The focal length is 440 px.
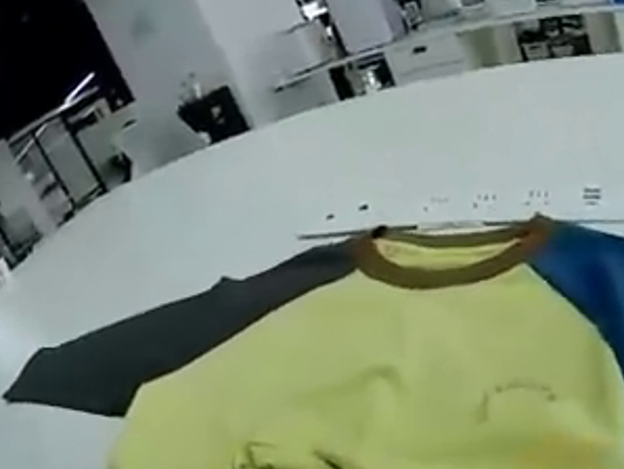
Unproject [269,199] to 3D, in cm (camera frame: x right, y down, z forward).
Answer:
(-5.5, -4.5, 56.5)

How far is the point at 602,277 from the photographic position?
0.660ft

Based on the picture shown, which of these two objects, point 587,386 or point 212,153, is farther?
point 212,153

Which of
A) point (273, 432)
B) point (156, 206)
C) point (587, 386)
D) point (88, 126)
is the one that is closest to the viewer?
point (587, 386)

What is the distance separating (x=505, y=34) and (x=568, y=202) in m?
4.40

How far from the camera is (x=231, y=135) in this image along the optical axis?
2.67 meters

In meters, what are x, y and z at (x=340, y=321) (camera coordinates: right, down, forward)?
(0.018, 0.054, 0.270)

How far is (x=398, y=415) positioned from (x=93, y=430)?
0.800ft

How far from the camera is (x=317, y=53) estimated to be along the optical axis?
8.061 ft

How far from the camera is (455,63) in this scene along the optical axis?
203.7cm

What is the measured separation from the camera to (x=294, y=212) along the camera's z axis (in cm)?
48.6

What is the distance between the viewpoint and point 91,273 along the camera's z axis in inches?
27.70

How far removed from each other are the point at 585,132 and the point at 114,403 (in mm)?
496

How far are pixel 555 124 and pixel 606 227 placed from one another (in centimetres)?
22.9

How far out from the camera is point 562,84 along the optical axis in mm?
547

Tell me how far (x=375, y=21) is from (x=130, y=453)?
2372 millimetres

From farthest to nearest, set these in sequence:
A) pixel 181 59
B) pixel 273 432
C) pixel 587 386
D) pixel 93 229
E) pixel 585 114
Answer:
pixel 181 59 → pixel 93 229 → pixel 585 114 → pixel 273 432 → pixel 587 386

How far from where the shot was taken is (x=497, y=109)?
1.756 feet

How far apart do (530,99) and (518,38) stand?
175.08 inches

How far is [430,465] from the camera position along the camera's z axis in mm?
154

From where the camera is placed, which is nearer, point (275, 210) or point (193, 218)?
point (275, 210)

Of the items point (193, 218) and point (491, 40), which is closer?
point (193, 218)

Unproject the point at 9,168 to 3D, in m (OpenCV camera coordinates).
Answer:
(-4.189, -1.112, 5.076)
